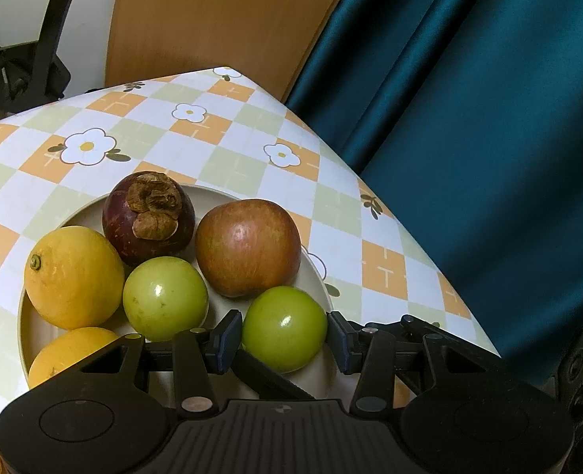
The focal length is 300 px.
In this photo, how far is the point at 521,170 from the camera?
0.255 meters

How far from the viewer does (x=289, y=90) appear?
45.7 cm

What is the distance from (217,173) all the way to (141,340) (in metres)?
0.184

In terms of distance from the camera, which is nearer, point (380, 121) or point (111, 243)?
point (111, 243)

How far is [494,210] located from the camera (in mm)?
289

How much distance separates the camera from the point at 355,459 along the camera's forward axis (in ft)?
0.142

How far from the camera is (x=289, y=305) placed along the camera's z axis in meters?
0.131

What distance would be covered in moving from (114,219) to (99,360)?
0.083 meters

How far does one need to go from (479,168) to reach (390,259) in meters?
0.163

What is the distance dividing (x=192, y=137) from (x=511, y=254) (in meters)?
0.380

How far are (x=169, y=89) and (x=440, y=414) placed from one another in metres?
0.385

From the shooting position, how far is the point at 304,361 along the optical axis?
127 millimetres

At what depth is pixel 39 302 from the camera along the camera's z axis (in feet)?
0.293

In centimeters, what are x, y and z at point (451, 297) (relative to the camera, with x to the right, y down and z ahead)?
(17.2, 6.3, 28.0)

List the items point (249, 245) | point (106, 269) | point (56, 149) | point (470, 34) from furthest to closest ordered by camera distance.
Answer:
point (470, 34)
point (56, 149)
point (249, 245)
point (106, 269)

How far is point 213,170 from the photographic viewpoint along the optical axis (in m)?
0.245

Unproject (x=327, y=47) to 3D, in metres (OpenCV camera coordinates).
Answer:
(0.055, -0.292, 0.386)

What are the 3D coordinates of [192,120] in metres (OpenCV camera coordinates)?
(-0.103, -0.121, 0.280)

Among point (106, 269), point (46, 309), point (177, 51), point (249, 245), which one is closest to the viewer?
point (46, 309)

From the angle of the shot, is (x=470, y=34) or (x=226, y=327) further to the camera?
(x=470, y=34)

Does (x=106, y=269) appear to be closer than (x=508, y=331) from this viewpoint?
Yes

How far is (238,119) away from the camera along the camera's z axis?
12.28 inches

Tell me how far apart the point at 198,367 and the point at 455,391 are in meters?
0.070
